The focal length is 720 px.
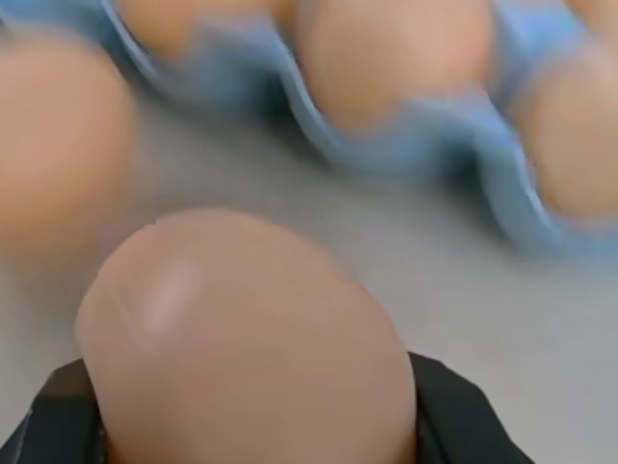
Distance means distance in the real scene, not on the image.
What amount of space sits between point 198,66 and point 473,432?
118 mm

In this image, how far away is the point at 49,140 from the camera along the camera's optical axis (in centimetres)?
12.7

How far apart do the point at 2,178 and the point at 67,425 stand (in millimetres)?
70

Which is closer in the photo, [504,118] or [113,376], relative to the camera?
[113,376]

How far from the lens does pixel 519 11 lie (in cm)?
17.2

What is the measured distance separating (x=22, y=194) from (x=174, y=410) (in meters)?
0.07

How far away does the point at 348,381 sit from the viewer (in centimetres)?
7.2

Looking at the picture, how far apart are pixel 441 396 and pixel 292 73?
9.6cm

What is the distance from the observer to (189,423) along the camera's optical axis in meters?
0.07

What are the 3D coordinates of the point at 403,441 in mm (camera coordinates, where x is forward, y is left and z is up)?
(72, -9, -21)

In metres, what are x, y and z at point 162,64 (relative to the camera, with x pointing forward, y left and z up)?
(0.167, 0.034, 0.039)

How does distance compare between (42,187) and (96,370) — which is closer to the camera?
(96,370)

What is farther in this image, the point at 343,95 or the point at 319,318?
the point at 343,95

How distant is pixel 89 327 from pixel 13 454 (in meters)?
0.02

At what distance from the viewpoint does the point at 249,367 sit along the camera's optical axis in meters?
0.07

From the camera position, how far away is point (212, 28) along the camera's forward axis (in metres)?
0.16

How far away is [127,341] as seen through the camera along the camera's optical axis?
0.233ft

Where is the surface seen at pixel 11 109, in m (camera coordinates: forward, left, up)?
(0.124, 0.053, 0.022)

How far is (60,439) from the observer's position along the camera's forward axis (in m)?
0.06

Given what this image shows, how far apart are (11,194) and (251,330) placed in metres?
0.07

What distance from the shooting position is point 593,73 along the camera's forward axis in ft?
0.50
